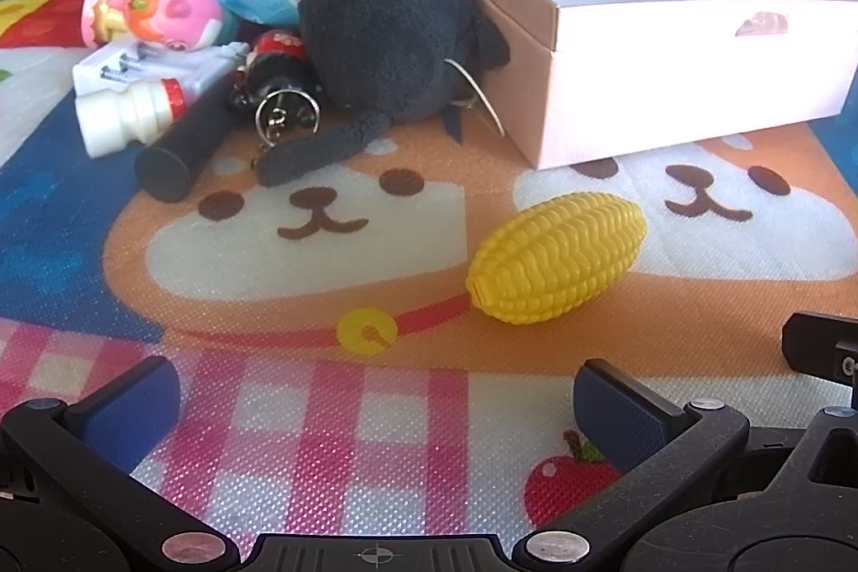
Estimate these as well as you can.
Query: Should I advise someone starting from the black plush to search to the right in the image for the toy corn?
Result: yes
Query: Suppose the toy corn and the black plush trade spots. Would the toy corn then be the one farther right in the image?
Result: no
